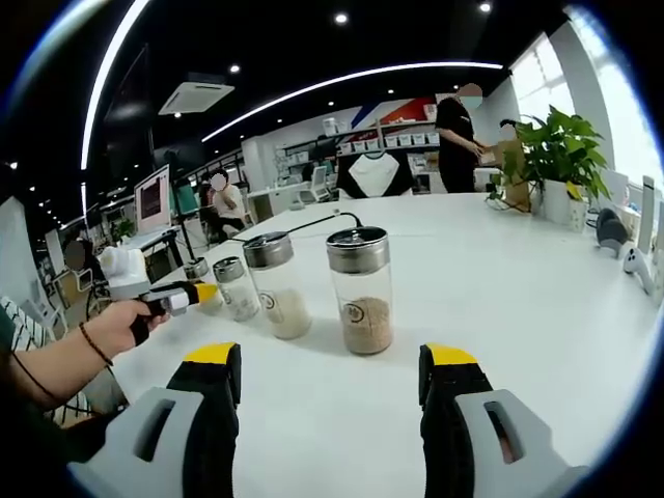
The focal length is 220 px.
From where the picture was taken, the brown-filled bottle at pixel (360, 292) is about 7 inches away.
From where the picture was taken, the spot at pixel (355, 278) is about 7 inches away.
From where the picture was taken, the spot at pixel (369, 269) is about 7 inches away.
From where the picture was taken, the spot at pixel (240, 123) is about 187 inches away.
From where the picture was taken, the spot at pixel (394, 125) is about 161 inches away.
